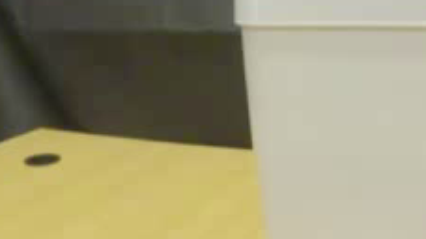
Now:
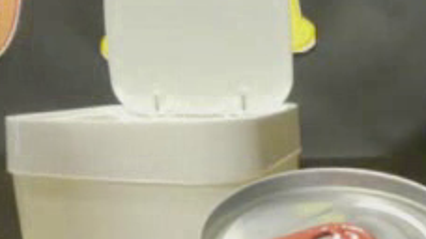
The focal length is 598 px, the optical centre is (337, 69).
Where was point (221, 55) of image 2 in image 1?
out of view
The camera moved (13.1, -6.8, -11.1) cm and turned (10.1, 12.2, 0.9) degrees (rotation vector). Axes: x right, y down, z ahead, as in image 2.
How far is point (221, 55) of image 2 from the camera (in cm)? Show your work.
Same point in image 1: out of view, so can't triangulate
Depth by eye: about 56.5 cm
